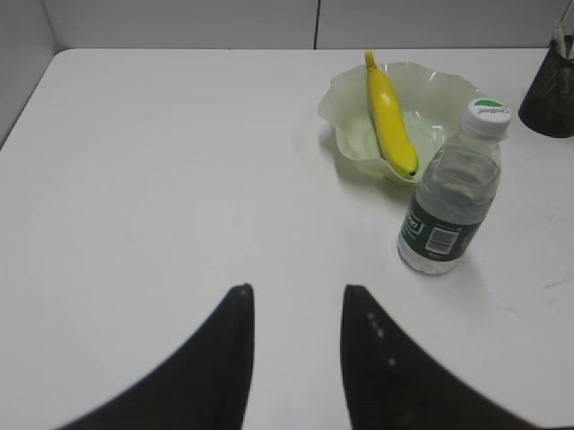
Give me the range from the camera to the bottle.
(A) 0.641 m
(B) 0.349 m
(B) 0.349 m
left or right to line up w/ the bottle?
(A) left
(B) right
(B) right
